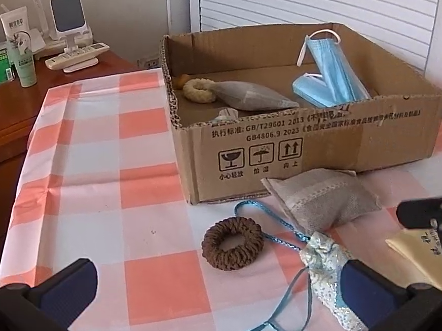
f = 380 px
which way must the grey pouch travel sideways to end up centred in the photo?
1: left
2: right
1
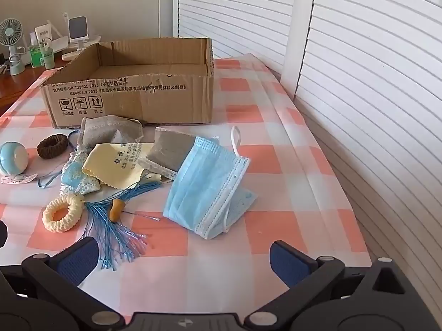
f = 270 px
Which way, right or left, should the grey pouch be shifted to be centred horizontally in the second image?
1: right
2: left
1
